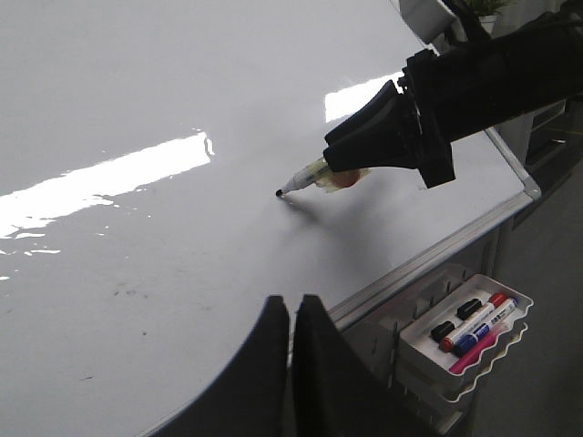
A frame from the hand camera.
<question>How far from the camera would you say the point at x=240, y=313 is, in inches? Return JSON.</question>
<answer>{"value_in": 13.4}</answer>
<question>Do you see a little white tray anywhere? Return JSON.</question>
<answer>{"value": true}</answer>
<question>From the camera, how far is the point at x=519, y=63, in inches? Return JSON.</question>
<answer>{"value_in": 11.4}</answer>
